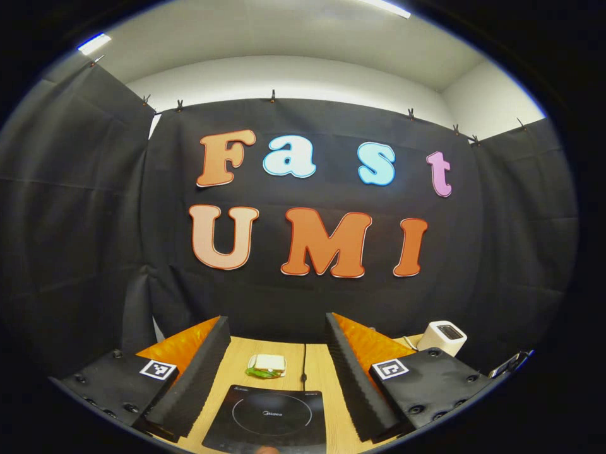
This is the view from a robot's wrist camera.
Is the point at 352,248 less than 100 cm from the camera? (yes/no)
Yes
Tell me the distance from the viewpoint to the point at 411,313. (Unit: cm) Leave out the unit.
87.5
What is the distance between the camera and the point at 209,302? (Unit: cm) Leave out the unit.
84.6
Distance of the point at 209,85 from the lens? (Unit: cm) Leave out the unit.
84.6
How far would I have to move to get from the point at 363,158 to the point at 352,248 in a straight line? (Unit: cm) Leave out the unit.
46.5
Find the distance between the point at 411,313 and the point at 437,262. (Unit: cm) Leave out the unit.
32.4
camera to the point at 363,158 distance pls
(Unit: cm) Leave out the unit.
85.8
